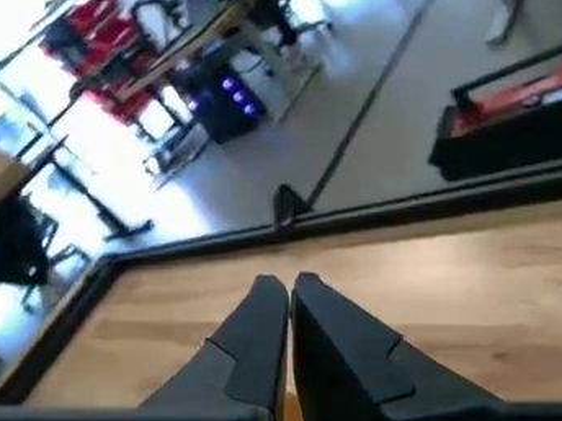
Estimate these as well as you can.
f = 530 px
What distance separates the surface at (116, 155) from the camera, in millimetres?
4165 millimetres
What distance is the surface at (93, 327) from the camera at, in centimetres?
77.2 centimetres
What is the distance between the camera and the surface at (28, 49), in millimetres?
3997 millimetres
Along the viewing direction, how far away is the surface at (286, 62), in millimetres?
3740 millimetres
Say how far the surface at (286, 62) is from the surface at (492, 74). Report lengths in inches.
103.4 inches
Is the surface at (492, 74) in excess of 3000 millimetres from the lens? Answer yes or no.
no
